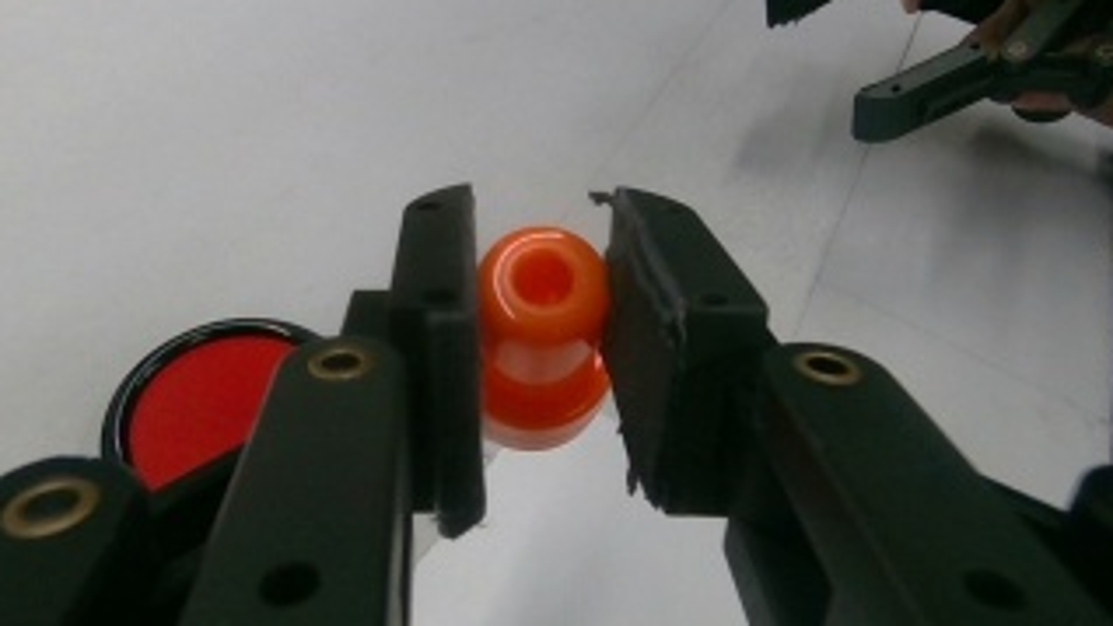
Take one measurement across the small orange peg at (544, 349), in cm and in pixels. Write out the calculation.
Real size ≈ 3.5 cm
Edge pixels: (544, 229), (544, 449)
Size in pixels = 449 − 229 = 220 px
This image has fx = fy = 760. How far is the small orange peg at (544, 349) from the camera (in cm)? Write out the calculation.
Depth = focal length × real size ÷ size in pixels = 760 × 3.5 ÷ 220 = 12.1 cm
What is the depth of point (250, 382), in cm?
20.8
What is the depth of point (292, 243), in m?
0.256
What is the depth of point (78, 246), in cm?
24.2
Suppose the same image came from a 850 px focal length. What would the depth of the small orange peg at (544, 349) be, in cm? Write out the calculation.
Depth = focal length × real size ÷ size in pixels = 850 × 3.5 ÷ 220 = 13.5 cm
